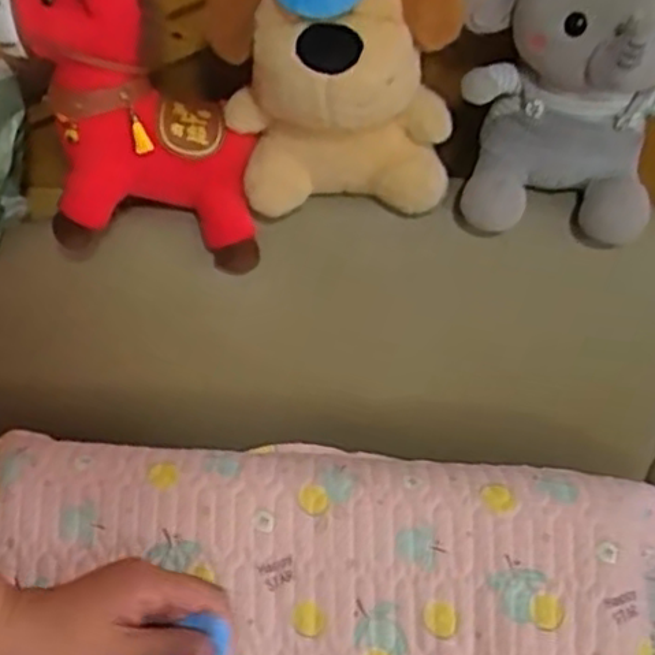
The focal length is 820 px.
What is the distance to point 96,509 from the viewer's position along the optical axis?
69.2cm

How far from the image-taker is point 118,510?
693mm

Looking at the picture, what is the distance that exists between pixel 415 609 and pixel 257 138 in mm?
421

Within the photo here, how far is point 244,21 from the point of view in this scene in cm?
66.9

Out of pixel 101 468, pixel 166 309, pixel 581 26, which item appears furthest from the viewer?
pixel 166 309

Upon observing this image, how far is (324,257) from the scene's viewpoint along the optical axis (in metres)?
0.77

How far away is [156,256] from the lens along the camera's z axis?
0.79 metres

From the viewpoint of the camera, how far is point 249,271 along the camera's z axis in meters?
0.76

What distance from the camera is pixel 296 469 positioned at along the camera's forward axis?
2.408 ft

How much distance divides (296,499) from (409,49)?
1.219 ft

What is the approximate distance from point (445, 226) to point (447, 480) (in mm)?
227

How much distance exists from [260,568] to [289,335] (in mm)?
231

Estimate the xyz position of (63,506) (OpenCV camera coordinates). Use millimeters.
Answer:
(-229, 155, 689)

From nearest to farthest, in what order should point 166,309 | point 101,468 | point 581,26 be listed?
point 581,26 < point 101,468 < point 166,309

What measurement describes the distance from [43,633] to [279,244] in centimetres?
43.5

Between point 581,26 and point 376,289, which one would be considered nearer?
point 581,26

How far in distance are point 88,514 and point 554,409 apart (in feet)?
1.47

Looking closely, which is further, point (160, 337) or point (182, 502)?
point (160, 337)

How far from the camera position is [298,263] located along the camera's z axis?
773mm

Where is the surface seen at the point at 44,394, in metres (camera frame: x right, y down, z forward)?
(-0.292, 0.069, 0.829)

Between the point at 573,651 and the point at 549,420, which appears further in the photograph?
the point at 549,420

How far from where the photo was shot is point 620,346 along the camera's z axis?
2.579ft

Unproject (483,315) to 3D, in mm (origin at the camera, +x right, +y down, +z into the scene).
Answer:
(143, -10, 776)
